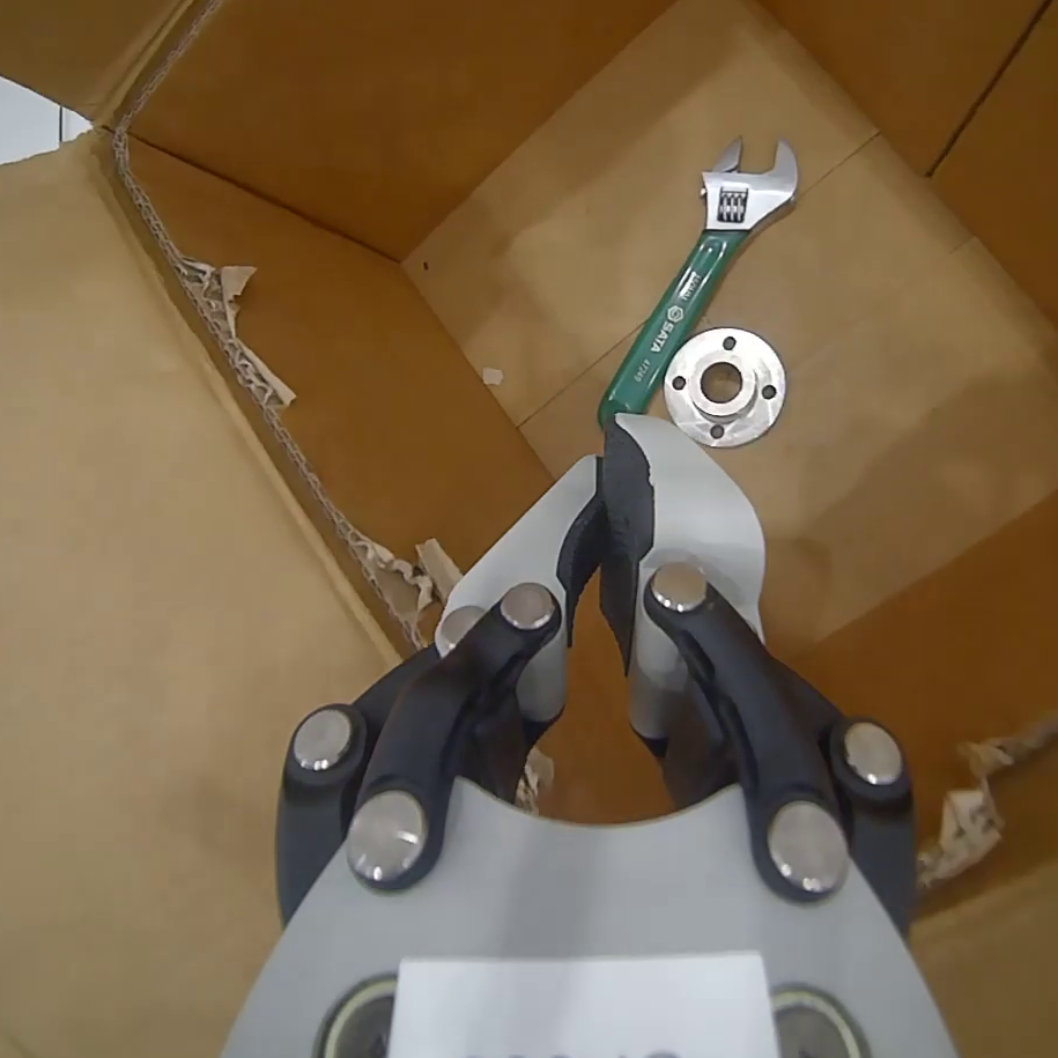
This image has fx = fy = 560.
Viewed in portrait after an anticlockwise quarter-turn, does the handle lie toward the bottom or top?
Answer:
top
Suppose the lens faces north horizontally: is the handle more to the east or west of the image centre?
Answer:
east
After spinning the image a full circle, would the round metal flange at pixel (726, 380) lie left or right of centre?
Answer:
right
Where would you grab the round metal flange, its left or right side, to pull it in toward the middle of the image?
Answer:
left
